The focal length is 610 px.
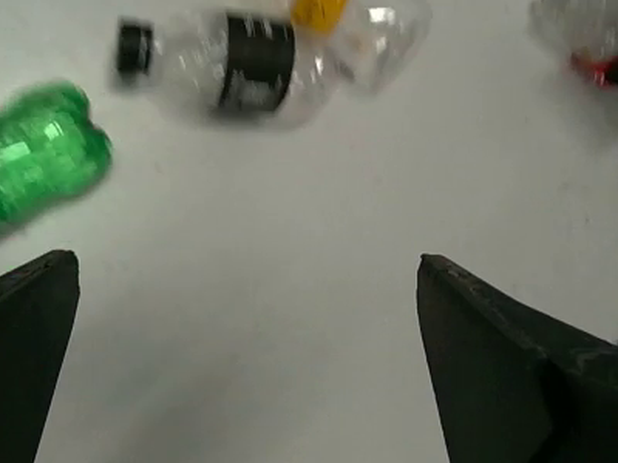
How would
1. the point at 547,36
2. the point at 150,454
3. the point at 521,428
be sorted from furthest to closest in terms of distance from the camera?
the point at 547,36 > the point at 150,454 > the point at 521,428

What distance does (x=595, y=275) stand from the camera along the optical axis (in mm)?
542

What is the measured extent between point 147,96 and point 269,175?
3.81 inches

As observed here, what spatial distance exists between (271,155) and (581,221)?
0.953 feet

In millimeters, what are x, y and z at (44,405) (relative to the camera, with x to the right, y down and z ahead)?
(-57, 37, 128)

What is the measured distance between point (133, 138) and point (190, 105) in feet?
0.144

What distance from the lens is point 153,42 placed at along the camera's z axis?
342 mm

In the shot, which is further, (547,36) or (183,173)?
(547,36)

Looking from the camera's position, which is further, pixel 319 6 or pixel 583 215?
pixel 583 215

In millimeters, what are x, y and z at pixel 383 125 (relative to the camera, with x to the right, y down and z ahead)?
(56, -79, 455)

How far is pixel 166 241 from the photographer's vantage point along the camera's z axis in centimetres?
38.4

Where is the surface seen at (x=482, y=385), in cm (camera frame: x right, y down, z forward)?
(2.9, 2.6, 10.7)

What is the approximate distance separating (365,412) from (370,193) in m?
0.157

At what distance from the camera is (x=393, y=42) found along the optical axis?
0.455m

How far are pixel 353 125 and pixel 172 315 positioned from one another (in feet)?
0.612

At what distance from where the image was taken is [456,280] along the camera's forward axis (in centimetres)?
12.5

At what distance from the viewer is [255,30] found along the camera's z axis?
34.8cm

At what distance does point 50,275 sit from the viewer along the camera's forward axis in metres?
0.130

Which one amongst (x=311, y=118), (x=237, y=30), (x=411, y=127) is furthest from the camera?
(x=411, y=127)

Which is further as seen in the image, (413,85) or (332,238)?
(413,85)

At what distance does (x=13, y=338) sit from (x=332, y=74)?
1.175 ft

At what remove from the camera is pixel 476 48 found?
0.494m

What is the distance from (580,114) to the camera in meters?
0.541
